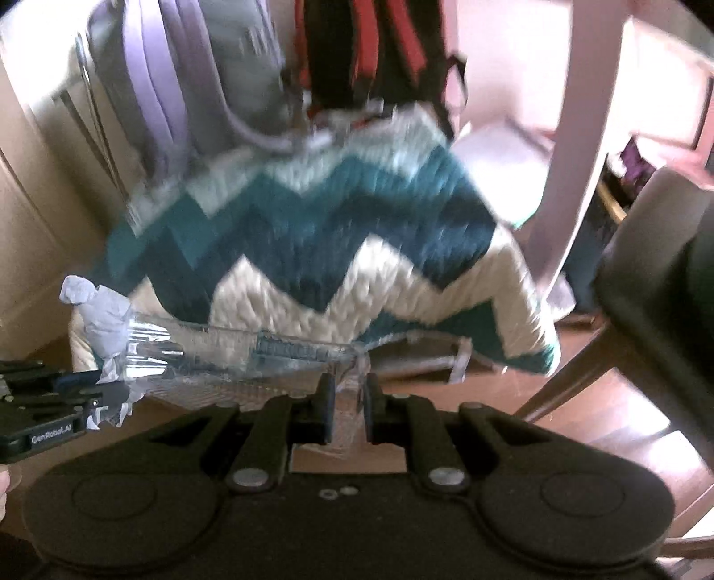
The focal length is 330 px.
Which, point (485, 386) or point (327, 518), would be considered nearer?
point (327, 518)

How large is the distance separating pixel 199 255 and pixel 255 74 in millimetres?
318

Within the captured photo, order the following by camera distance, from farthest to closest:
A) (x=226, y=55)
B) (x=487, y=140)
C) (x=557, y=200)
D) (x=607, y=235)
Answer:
(x=487, y=140), (x=607, y=235), (x=226, y=55), (x=557, y=200)

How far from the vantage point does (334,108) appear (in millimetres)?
520

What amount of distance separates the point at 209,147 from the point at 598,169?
1.928 feet

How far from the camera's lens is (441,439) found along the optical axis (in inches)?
2.78

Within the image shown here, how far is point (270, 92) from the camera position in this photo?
0.474 meters

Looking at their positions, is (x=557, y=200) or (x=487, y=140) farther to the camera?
(x=487, y=140)

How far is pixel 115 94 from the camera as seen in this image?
0.379 metres

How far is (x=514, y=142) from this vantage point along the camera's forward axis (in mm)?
631

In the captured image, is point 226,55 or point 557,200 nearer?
point 557,200

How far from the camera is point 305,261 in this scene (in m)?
0.363

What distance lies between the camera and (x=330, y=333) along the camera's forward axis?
16.42 inches

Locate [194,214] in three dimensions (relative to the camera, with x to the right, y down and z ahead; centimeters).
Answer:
(-24.4, -13.6, 46.3)

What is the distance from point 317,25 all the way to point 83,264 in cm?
90.5

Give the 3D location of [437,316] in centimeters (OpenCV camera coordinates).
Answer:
(11.8, 2.0, 44.9)

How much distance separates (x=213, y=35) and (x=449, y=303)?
52.7 cm

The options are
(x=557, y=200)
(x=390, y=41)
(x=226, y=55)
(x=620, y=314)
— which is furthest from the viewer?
(x=390, y=41)

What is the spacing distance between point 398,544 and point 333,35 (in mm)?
654

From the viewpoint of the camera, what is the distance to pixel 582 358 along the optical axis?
29.3cm

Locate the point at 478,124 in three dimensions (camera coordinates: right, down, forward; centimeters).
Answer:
(31.1, -43.6, 68.5)

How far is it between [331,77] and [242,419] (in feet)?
1.963

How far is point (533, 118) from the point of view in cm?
67.8
